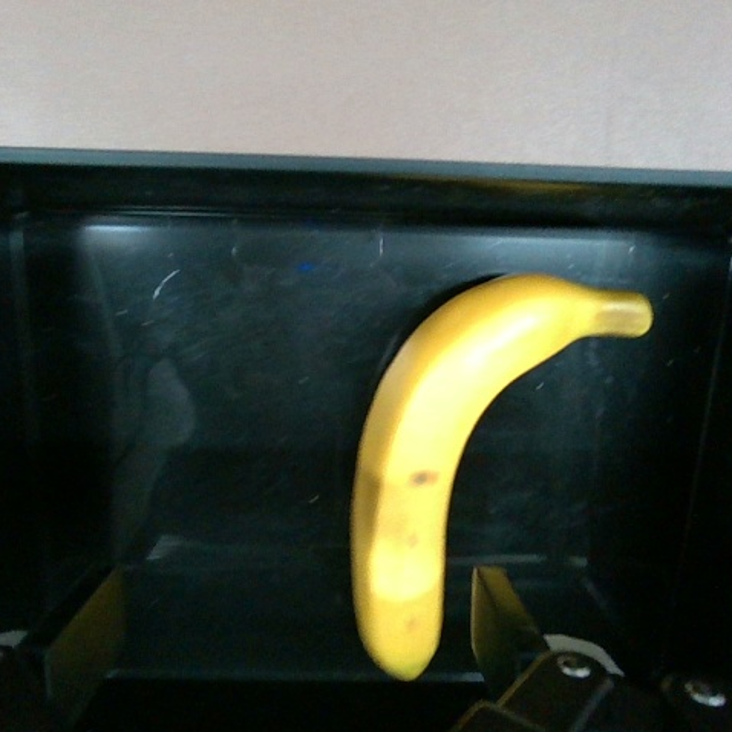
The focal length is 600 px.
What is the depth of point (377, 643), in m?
0.244
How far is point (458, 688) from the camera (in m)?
0.286
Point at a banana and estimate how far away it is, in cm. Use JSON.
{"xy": [437, 460], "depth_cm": 22.2}
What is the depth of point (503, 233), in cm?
24.5
